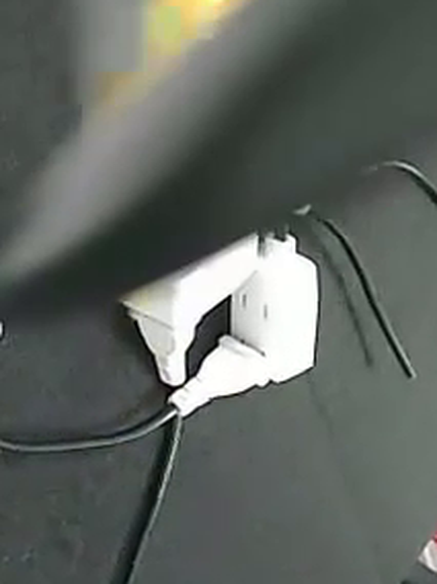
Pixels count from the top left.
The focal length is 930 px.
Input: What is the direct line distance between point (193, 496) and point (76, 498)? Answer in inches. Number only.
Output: 2.4
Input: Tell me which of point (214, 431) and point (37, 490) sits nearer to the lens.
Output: point (37, 490)
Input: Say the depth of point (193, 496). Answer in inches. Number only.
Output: 14.6
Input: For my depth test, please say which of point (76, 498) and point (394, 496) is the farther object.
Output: point (394, 496)
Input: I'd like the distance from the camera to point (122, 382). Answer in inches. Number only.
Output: 13.2
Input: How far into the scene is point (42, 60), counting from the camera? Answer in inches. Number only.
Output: 11.4
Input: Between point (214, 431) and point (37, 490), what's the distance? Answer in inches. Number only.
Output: 3.4
